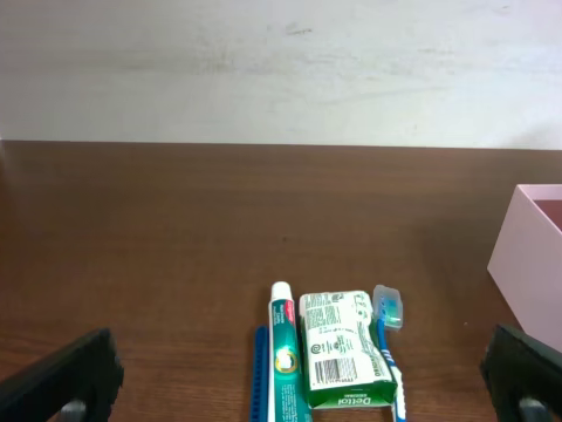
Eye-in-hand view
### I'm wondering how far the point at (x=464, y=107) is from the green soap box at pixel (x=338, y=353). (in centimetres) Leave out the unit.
47.4

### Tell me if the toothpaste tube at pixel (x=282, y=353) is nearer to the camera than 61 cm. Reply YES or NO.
YES

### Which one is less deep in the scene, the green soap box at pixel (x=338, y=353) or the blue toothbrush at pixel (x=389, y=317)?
green soap box

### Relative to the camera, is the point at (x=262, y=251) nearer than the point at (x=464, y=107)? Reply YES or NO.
YES

